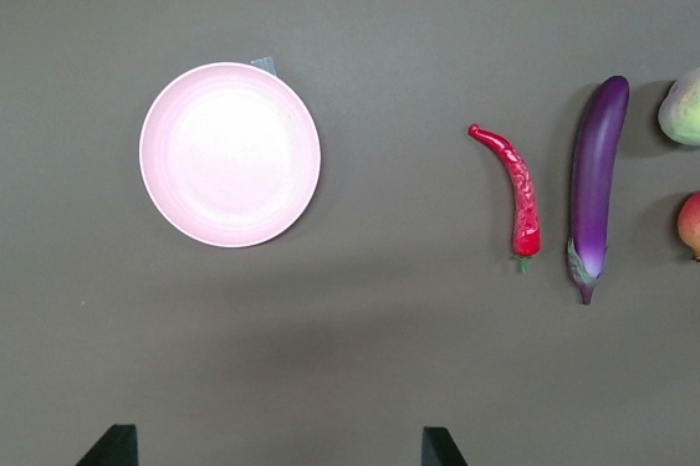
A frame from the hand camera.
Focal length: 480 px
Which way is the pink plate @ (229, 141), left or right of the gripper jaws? Left, judging by the image.
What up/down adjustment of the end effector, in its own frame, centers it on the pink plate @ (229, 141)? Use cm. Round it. Move the gripper 16 centimetres up.
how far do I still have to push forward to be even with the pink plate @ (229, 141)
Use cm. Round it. 38 centimetres in the pointing direction.
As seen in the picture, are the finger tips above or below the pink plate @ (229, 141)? In the picture, the finger tips are below the pink plate @ (229, 141).
